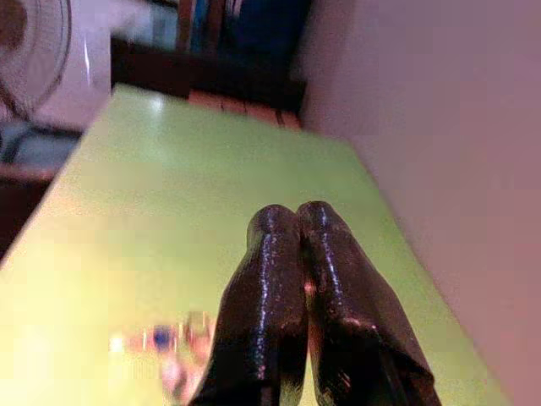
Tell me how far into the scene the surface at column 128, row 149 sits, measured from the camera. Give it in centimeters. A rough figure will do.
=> It's about 44 centimeters away.
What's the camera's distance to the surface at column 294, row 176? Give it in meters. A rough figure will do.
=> Maybe 0.52 meters.
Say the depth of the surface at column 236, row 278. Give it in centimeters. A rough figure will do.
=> It's about 7 centimeters away.
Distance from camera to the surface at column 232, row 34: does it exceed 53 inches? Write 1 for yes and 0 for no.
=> 0
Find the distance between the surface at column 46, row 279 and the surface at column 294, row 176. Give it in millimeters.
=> I get 342 millimeters.
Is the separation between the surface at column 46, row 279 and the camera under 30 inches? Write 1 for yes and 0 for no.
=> 1
